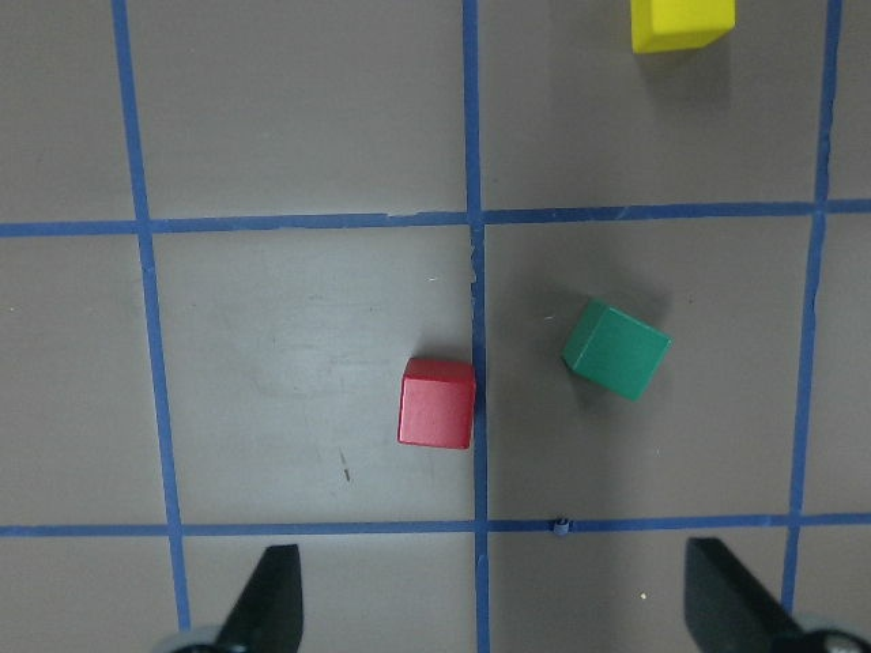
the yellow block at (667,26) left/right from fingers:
12.2 cm right.
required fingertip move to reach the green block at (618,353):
10.2 cm right, 1.3 cm up, 25.4 cm forward.
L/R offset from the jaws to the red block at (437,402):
1.6 cm left.
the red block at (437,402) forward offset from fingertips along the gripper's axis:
25.8 cm.
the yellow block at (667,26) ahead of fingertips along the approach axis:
24.3 cm.
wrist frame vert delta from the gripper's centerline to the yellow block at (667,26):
21.3 cm up.
